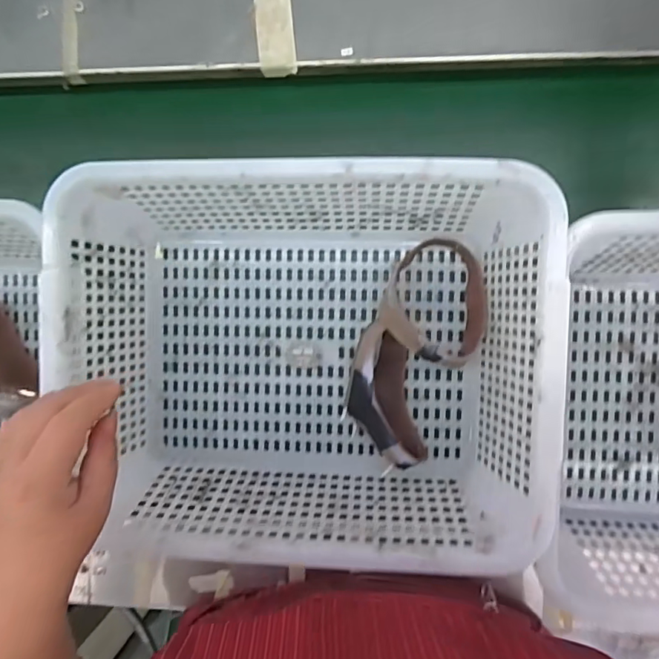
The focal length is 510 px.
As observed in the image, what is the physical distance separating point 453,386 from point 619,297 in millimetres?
169

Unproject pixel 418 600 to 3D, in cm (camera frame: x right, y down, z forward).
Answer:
(5.6, 17.1, 31.9)

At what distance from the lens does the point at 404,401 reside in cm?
46.8

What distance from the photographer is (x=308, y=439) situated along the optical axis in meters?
0.486

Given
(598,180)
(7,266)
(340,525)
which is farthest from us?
(598,180)

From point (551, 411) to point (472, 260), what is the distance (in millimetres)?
153

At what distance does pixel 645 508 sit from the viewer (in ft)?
1.527

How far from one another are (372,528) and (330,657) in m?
0.150

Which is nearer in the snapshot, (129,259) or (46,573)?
(46,573)

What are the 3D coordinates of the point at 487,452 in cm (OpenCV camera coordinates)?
(13.8, 10.8, 44.5)

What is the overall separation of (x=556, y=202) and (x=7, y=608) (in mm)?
425

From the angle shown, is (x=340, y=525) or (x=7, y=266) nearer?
(x=340, y=525)

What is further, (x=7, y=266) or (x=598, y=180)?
(x=598, y=180)

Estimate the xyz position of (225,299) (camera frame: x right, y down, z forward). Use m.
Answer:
(-0.100, -0.029, 0.486)

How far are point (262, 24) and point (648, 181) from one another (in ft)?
1.741

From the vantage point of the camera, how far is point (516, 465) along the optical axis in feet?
1.299

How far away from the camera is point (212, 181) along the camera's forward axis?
0.388 m

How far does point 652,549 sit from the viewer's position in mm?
429

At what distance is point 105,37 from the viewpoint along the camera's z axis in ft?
1.481

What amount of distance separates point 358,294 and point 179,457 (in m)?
0.234

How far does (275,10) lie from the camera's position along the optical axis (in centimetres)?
44.2

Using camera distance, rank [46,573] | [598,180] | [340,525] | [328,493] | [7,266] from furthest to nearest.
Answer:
[598,180], [7,266], [328,493], [340,525], [46,573]

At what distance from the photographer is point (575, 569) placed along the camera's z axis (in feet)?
1.315
